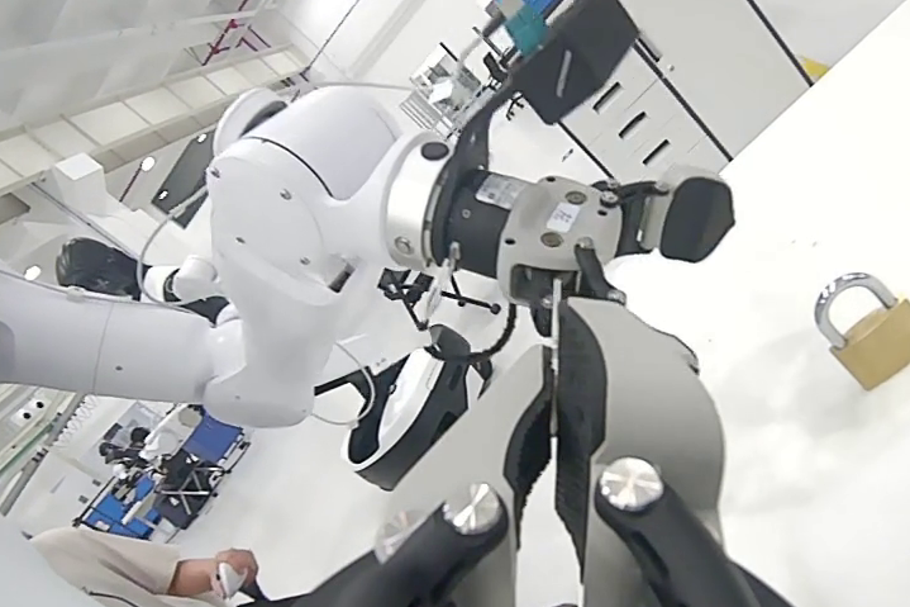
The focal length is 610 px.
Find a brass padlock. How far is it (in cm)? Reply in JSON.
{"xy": [886, 337], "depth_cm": 30.2}
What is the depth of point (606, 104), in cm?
201.6
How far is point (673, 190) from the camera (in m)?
0.327
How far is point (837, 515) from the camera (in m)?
0.286
